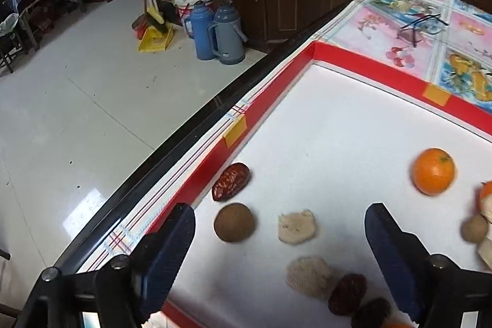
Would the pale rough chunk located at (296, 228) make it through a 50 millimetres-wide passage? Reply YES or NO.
YES.
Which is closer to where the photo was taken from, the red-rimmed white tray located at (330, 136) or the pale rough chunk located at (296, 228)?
The pale rough chunk.
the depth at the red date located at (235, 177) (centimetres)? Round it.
18 centimetres.
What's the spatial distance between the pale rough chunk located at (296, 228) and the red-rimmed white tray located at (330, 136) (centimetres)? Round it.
8 centimetres.
